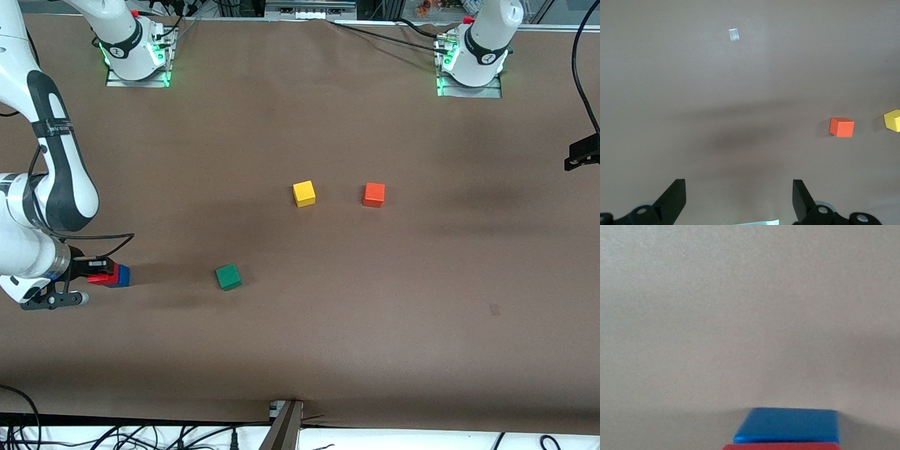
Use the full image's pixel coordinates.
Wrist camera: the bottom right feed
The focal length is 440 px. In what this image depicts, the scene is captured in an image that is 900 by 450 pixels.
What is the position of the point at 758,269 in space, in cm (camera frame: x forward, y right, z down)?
(23.7, 0.5, -3.6)

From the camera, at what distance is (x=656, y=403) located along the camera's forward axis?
254mm

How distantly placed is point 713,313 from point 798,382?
0.195ft

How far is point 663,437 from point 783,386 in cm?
7.6

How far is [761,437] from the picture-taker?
0.190 m

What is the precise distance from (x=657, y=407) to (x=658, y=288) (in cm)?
6.6

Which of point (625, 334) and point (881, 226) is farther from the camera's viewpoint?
point (625, 334)

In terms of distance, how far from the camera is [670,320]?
248mm

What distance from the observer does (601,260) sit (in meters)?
0.252

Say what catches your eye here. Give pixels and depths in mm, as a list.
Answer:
- blue block (787,425): 206 mm

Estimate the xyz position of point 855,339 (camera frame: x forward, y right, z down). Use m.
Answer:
(0.231, 0.057, 0.001)

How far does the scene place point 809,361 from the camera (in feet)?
0.776

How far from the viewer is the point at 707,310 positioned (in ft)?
0.800

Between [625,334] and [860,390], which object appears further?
[625,334]

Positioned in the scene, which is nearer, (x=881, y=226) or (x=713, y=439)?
(x=881, y=226)

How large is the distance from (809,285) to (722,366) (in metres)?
0.065

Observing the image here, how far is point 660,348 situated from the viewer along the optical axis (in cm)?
25.1

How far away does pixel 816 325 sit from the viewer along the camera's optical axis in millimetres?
234
